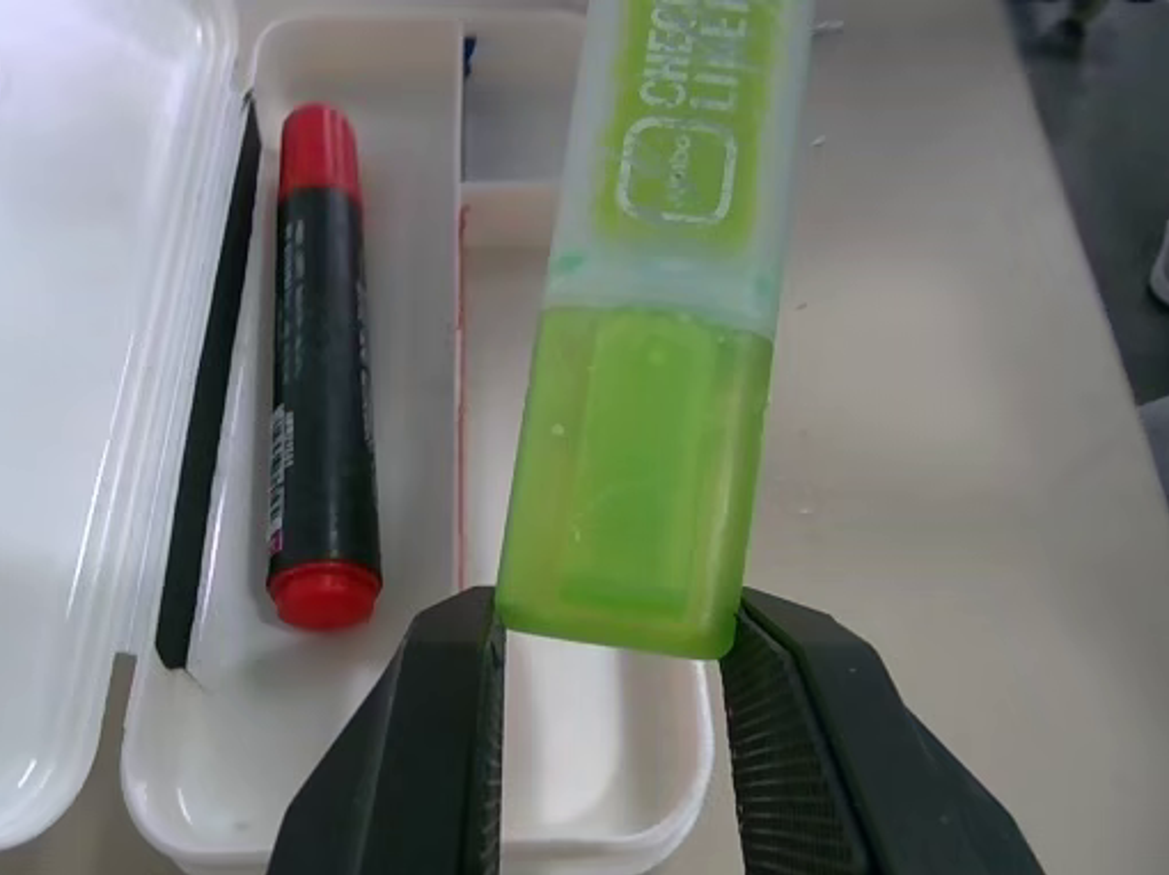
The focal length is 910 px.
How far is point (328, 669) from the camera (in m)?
0.150
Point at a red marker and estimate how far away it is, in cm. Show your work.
Pixel: (317, 369)
Edge pixels: (273, 367), (367, 367)
Size in the image = 367 − 273 = 94 px
True size ≈ 1.7 cm
Depth = focal length × true size / size in the image = 910 × 1.7 / 94 = 16.5 cm
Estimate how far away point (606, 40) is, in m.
0.098
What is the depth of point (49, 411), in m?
0.140
